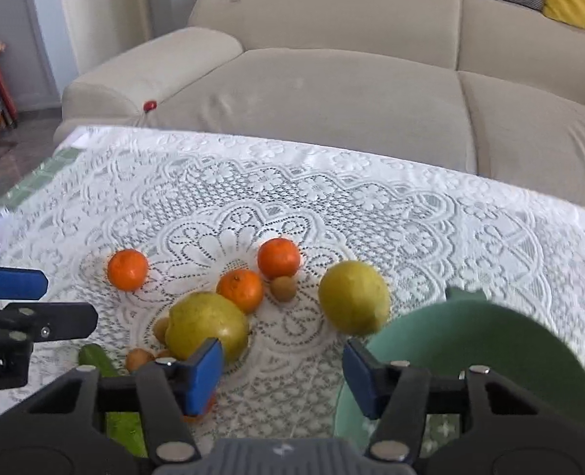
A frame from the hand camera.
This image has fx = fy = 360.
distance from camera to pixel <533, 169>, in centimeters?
54.9
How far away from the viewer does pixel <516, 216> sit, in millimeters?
443
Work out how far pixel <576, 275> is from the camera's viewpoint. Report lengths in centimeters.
35.9
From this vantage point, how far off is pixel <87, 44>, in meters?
2.005
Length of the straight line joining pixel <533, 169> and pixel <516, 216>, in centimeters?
18.8
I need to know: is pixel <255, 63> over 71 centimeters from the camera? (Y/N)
Y
